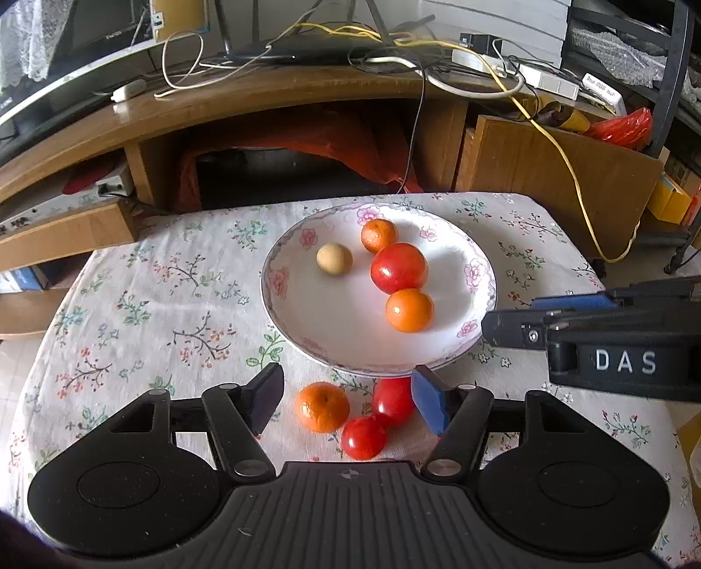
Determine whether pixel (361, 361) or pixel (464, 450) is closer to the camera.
Pixel (464, 450)
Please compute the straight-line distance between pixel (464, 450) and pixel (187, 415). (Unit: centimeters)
7.8 centimetres
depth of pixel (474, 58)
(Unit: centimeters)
43.6 centimetres
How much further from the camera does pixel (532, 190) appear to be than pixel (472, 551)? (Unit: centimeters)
35.2 centimetres
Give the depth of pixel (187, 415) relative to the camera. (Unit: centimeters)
8.6 centimetres
